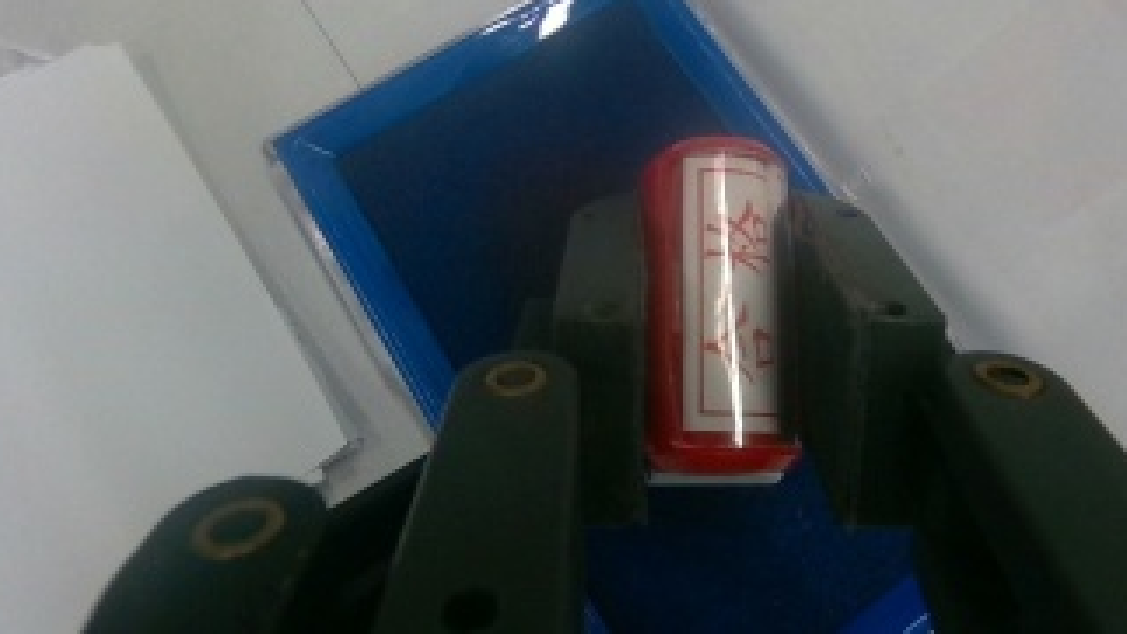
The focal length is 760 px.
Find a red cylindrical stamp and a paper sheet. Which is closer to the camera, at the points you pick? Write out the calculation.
Red cylindrical stamp: pixel (715, 176), depth ≈ 9.5 cm
Paper sheet: pixel (113, 387), depth ≈ 13.8 cm
Compare the depths: 9.5 < 13.8
Answer: red cylindrical stamp
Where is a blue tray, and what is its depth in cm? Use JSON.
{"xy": [449, 166], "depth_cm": 14.1}
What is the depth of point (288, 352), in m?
0.142
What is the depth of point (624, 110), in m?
0.147
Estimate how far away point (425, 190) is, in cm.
14.0
